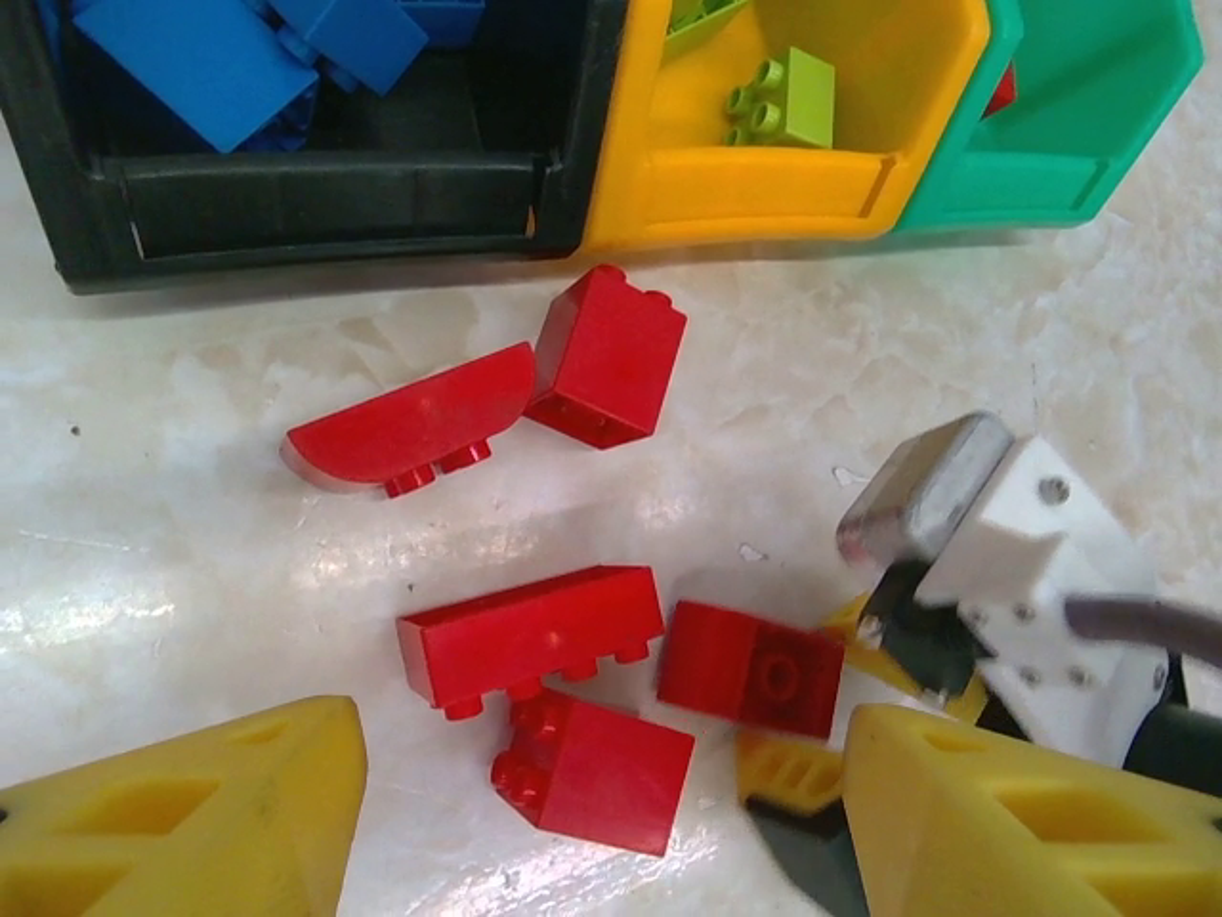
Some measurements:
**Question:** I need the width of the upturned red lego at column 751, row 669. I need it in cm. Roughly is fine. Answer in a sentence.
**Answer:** The upturned red lego at column 751, row 669 is roughly 3 cm across.

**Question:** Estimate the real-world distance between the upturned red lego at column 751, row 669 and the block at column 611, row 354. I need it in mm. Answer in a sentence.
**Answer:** The distance of the upturned red lego at column 751, row 669 from the block at column 611, row 354 is about 100 mm.

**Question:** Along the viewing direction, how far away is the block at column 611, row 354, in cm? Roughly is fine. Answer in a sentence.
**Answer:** The range from the camera to the block at column 611, row 354 is 21 cm.

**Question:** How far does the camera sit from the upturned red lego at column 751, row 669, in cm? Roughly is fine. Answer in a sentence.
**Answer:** The upturned red lego at column 751, row 669 sits 22 cm from the camera.

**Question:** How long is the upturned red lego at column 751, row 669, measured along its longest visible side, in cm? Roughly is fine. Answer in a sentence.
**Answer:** The longest visible dimension of the upturned red lego at column 751, row 669 is 5 cm.

